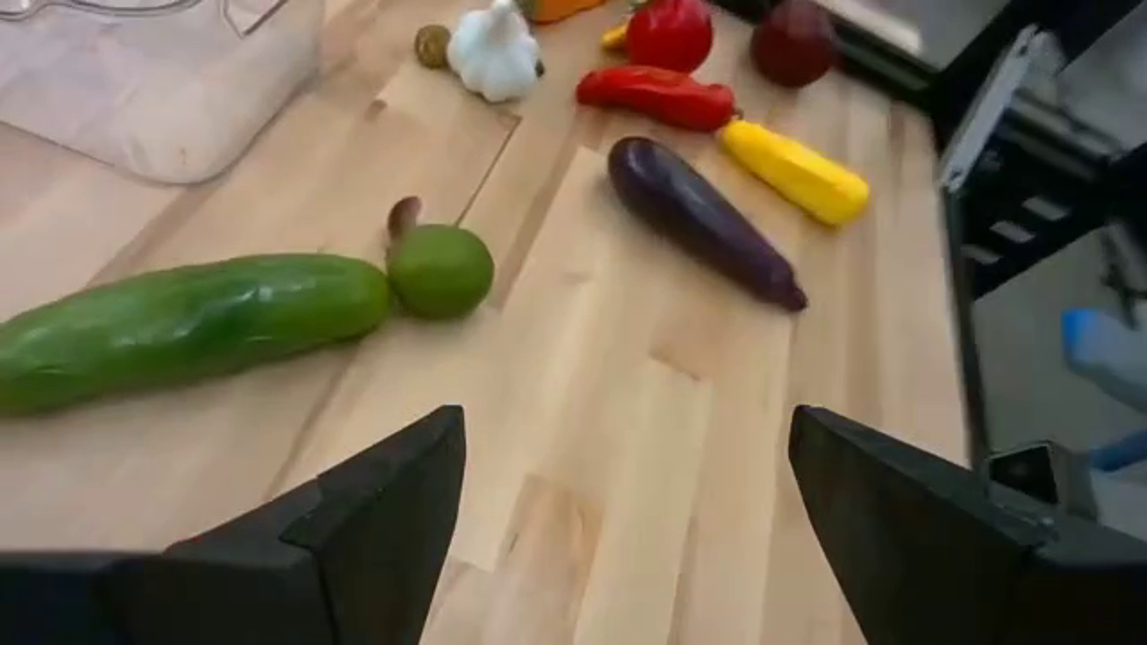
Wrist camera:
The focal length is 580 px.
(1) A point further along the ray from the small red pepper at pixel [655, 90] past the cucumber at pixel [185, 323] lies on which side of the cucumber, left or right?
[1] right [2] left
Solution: [2]
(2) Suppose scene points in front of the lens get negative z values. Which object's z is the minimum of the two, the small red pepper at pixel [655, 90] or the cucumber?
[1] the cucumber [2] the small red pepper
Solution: [2]
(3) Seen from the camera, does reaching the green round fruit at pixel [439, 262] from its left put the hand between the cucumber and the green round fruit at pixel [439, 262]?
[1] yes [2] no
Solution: [1]
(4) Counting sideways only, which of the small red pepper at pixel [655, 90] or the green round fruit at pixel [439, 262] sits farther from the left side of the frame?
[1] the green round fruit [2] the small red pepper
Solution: [2]
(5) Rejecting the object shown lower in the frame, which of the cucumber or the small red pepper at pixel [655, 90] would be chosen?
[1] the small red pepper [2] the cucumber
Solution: [1]
